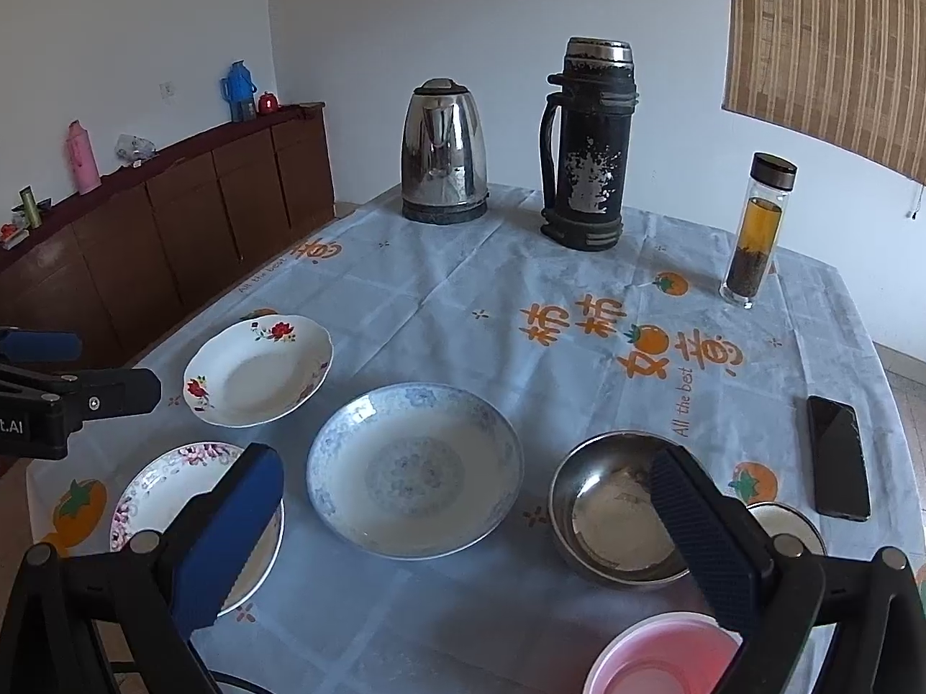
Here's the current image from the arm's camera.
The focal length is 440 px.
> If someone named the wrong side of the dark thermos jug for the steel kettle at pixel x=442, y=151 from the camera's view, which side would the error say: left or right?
right
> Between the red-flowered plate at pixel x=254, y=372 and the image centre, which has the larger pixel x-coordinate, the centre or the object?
the centre
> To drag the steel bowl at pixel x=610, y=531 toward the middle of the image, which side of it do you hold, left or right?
left
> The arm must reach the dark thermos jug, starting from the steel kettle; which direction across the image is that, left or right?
right
